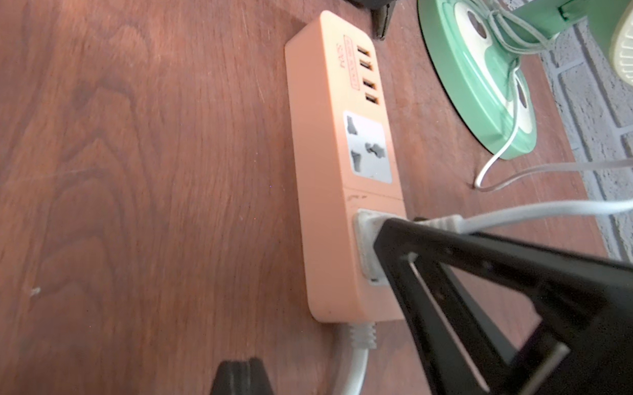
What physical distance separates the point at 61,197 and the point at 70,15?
0.227 feet

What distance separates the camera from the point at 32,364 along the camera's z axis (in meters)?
0.087

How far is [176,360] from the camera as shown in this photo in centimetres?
11.8

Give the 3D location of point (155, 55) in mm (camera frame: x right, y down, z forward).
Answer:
(-71, -59, 137)

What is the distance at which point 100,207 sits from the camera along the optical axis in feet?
0.356

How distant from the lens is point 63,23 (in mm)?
110

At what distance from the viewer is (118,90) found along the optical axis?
0.121m

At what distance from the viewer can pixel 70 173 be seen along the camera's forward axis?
103 millimetres

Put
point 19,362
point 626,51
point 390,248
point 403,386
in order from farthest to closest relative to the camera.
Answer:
point 626,51
point 403,386
point 390,248
point 19,362

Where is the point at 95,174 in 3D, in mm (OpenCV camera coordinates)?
(-79, -7, 109)

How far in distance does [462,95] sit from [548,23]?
13.0 cm

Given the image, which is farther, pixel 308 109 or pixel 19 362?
pixel 308 109

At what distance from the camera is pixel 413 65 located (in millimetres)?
323

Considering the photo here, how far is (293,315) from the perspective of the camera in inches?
6.32

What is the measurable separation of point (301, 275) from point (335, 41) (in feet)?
0.391

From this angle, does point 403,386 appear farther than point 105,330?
Yes

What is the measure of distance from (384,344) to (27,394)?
0.163 m

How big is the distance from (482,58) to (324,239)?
289mm

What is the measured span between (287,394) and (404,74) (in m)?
0.247

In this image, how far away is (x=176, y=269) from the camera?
0.125m

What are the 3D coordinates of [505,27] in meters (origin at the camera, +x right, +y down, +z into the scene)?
(0.193, -0.170, 0.400)

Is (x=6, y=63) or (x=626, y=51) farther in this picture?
(x=626, y=51)

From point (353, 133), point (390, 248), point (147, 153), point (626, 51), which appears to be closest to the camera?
point (147, 153)
